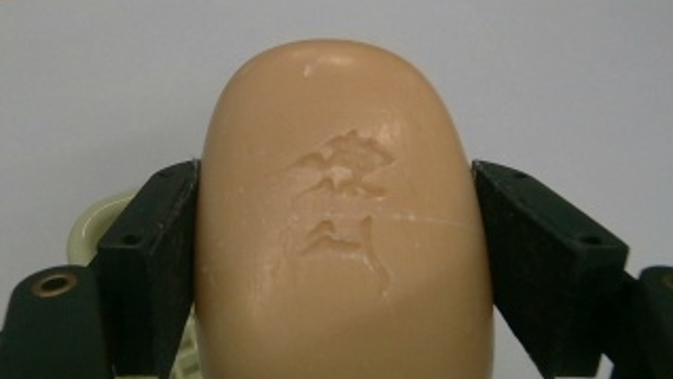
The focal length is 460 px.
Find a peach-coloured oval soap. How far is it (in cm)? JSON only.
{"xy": [341, 278], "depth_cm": 7.4}
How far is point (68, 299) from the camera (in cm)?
6.3
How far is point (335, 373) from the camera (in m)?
0.07
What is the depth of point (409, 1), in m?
0.32
